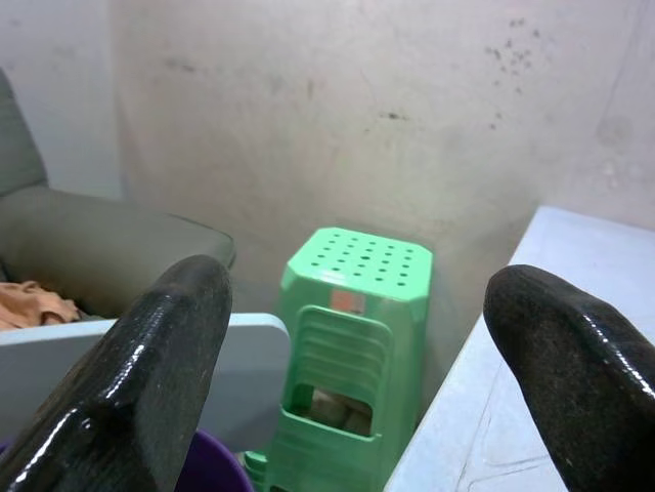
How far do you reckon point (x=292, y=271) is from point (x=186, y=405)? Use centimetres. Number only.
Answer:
67.0
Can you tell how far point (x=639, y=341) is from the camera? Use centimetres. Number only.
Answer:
6.5
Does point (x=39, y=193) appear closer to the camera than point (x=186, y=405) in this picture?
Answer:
No
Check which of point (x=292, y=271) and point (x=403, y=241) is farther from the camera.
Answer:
point (x=403, y=241)
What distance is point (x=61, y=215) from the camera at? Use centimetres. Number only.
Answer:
87.1
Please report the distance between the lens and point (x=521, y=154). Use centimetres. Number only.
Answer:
82.0
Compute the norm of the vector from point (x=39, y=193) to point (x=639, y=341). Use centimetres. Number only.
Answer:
114.1
